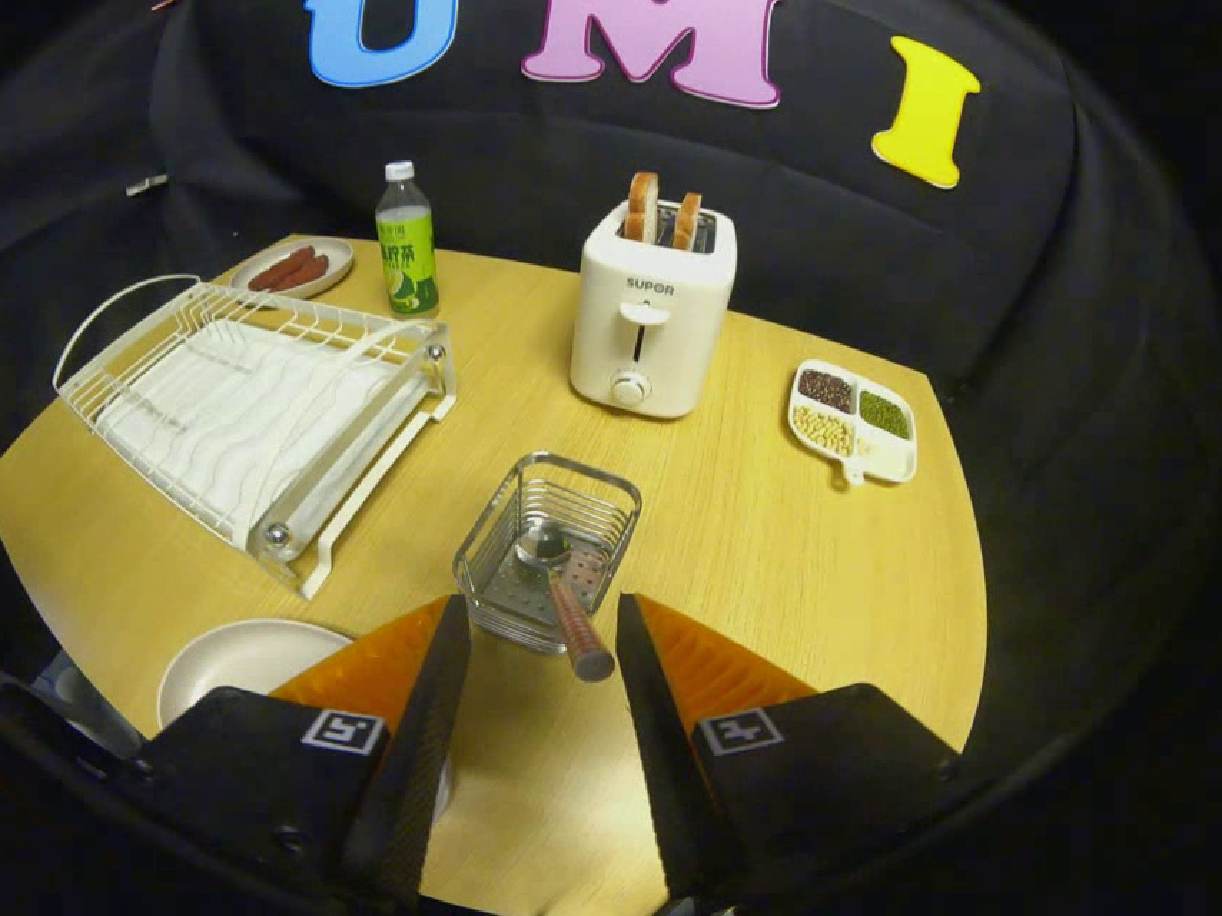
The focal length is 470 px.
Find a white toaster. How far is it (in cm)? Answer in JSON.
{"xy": [653, 288], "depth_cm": 31.2}
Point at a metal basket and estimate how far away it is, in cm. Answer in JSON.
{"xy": [558, 495], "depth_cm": 27.6}
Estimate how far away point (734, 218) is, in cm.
55.1
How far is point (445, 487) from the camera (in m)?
0.340
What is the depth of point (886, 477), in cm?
34.0
